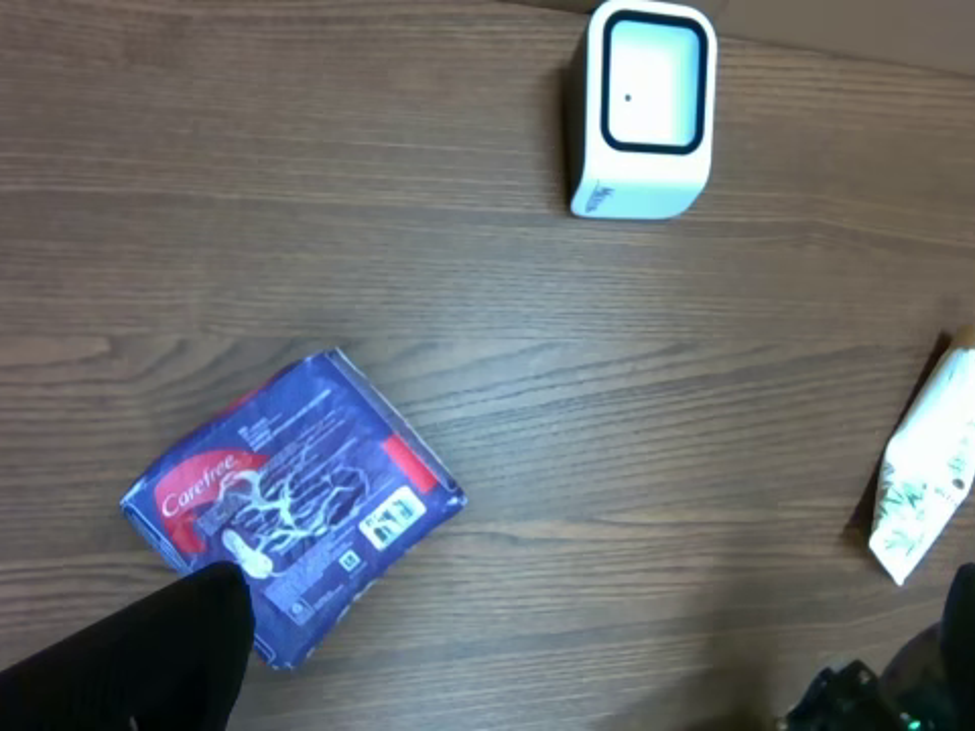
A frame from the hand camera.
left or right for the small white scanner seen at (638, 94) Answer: My answer: right.
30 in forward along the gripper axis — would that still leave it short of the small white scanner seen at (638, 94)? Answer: No.
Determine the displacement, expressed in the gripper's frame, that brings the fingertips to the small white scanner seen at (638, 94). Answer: Shift 1.3 in to the right, 1.7 in up and 15.1 in forward.
